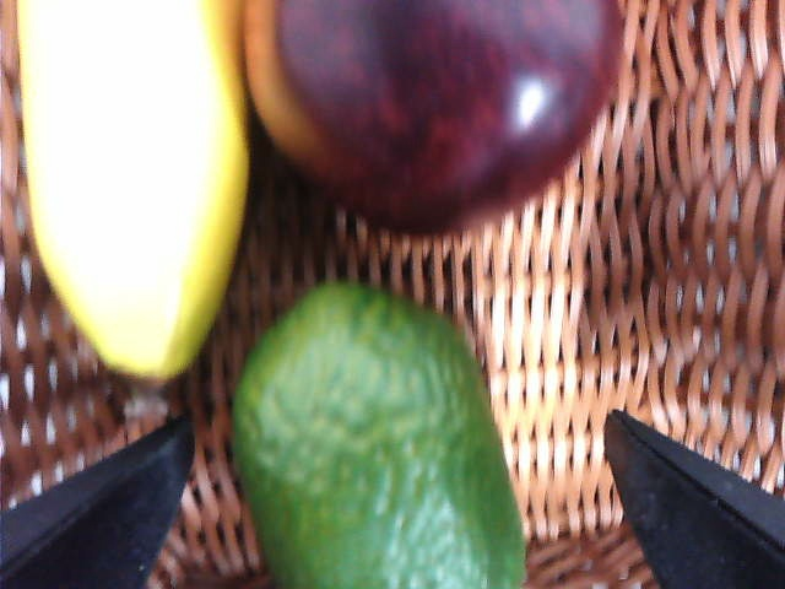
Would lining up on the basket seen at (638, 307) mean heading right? yes
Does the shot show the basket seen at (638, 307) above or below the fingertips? The basket seen at (638, 307) appears above the fingertips in the shot.
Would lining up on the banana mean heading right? no
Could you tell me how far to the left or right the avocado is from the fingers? The left/right gap between the gripper fingers and the avocado measures 0.6 centimeters left.
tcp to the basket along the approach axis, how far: The fingertips would come level with the basket after a forward move of 3.7 centimeters.
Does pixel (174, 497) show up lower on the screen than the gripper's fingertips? Yes.
